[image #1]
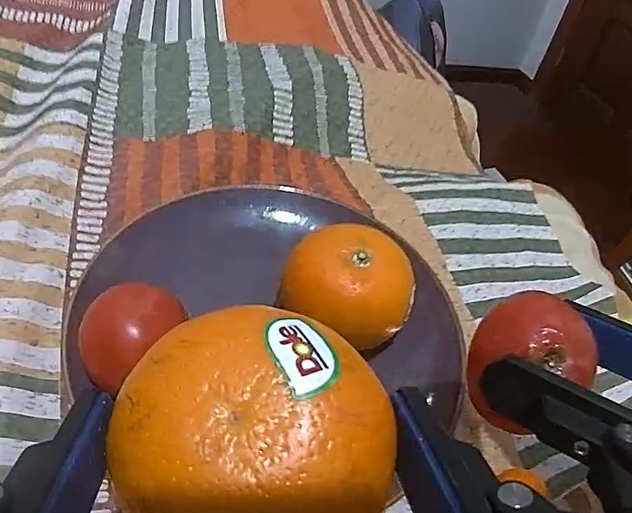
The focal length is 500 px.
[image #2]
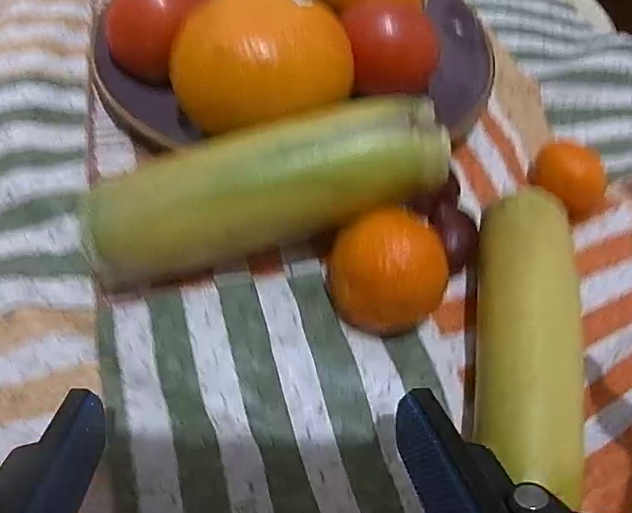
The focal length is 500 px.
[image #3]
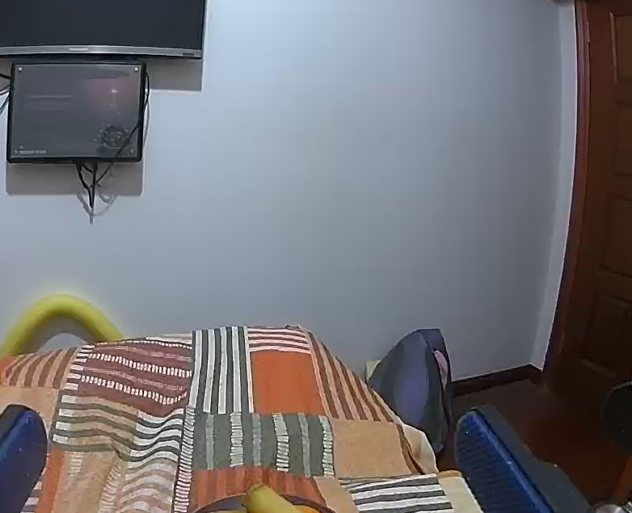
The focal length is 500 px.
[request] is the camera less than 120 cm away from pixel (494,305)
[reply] No.
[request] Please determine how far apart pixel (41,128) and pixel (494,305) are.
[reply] About 200.3 cm.
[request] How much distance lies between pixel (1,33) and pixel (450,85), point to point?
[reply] About 167.2 cm.
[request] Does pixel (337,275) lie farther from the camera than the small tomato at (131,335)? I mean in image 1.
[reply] Yes.
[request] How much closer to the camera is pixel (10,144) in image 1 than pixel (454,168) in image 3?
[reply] 168.3 cm.
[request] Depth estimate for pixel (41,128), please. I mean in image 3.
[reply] About 126.8 cm.
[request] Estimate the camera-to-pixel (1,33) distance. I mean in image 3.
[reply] About 115.3 cm.
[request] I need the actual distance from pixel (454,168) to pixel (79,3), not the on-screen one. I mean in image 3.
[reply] About 153.3 cm.
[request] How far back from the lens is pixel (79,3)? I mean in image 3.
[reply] About 123.6 cm.
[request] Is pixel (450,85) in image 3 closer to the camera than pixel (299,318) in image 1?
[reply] No.
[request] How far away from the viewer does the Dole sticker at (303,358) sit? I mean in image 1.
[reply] About 10.2 cm.
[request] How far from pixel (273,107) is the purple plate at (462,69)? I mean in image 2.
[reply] About 11.5 cm.
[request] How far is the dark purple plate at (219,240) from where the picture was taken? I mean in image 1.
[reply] About 28.3 cm.
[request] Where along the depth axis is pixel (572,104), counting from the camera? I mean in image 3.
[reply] About 220.7 cm.
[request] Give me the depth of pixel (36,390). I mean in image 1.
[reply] About 20.3 cm.
